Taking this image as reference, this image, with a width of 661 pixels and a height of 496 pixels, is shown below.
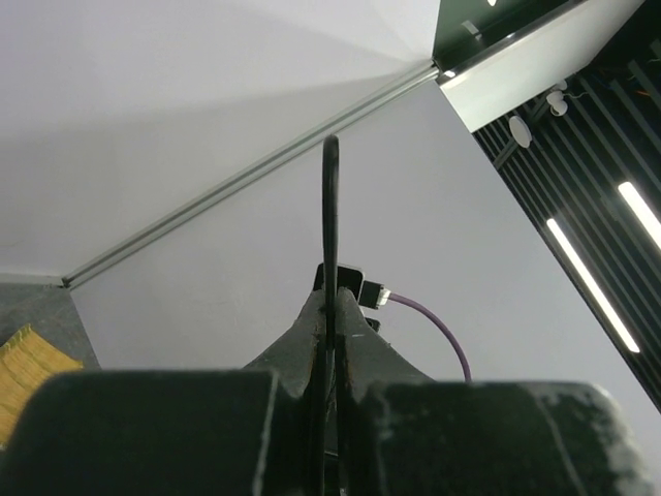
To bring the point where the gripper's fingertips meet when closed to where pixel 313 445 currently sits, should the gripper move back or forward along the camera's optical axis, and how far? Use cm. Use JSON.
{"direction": "back", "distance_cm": 8.9}

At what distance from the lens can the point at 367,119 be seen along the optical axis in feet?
2.921

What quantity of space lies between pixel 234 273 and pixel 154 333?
22.3 centimetres

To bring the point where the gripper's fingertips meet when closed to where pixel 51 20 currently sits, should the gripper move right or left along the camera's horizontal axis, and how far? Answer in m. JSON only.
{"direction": "left", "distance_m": 0.285}

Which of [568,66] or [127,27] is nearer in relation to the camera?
[127,27]

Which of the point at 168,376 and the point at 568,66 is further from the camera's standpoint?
the point at 568,66

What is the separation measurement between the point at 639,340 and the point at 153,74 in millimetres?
3522

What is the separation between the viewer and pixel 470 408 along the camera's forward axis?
0.106 feet

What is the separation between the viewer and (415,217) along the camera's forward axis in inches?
33.63

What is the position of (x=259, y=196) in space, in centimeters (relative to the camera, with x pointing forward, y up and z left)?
(89.9, 11.7, 17.0)

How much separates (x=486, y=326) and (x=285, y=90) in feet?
1.938

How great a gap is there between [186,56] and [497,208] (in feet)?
2.091

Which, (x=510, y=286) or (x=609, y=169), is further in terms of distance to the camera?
(x=609, y=169)

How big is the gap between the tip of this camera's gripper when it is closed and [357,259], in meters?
0.709

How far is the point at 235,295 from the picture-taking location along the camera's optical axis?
0.879 metres

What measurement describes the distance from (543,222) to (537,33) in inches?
72.94

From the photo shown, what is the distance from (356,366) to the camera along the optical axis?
82mm

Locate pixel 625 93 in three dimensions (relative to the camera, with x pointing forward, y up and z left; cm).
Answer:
(231.9, 90.4, -167.2)

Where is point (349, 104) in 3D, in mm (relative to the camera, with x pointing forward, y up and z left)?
(878, 314, -28)

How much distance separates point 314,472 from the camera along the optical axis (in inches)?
2.78

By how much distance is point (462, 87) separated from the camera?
1.779 meters

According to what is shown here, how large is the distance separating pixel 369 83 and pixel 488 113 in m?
1.707

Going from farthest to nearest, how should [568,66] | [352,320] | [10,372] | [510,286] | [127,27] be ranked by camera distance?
[568,66]
[510,286]
[10,372]
[127,27]
[352,320]

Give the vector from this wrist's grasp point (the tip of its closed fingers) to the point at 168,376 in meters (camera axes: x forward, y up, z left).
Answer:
(-0.115, 0.008, 0.013)

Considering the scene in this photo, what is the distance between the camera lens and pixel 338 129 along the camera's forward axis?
0.897 meters

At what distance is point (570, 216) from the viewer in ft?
9.946

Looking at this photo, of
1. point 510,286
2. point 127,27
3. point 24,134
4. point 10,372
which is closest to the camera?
point 127,27
